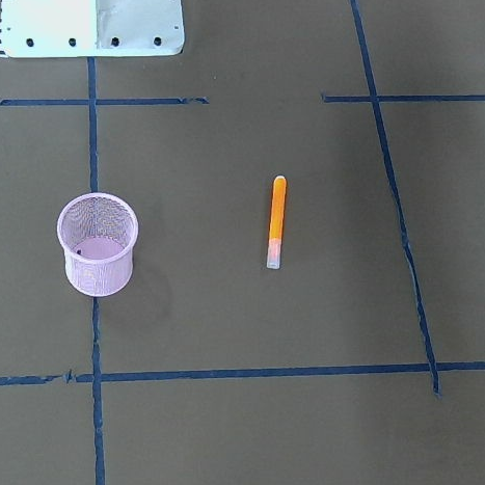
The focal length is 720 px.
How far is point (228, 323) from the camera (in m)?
0.871
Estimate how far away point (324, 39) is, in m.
1.063
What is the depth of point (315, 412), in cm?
83.0
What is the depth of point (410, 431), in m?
0.823
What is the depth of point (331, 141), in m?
0.986
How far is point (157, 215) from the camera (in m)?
0.925
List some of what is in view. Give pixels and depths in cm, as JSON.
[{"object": "orange highlighter pen", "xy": [277, 222], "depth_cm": 92.0}]
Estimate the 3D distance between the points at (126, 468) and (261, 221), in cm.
36.0
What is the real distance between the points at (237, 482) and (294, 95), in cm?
54.9
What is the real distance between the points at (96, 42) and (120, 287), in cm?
37.0
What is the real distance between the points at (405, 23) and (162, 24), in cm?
36.7
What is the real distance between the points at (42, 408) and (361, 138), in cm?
57.0
